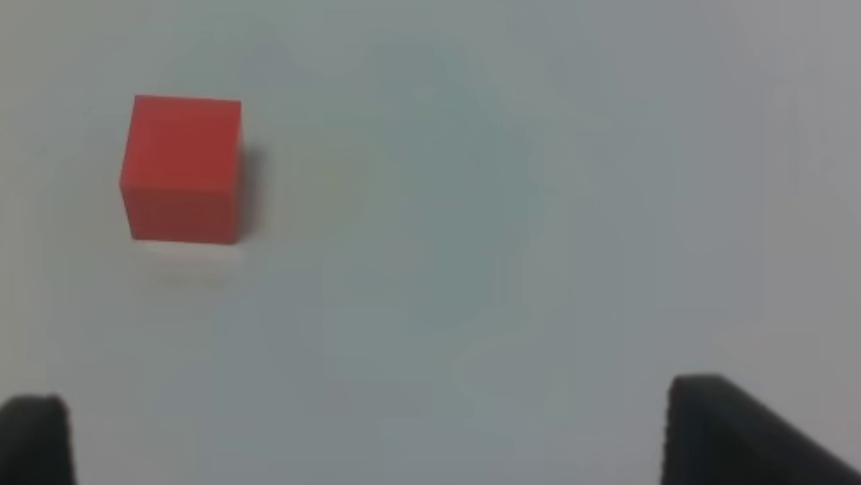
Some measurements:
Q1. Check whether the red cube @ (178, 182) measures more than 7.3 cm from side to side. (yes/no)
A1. no

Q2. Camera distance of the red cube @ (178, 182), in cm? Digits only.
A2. 37.3

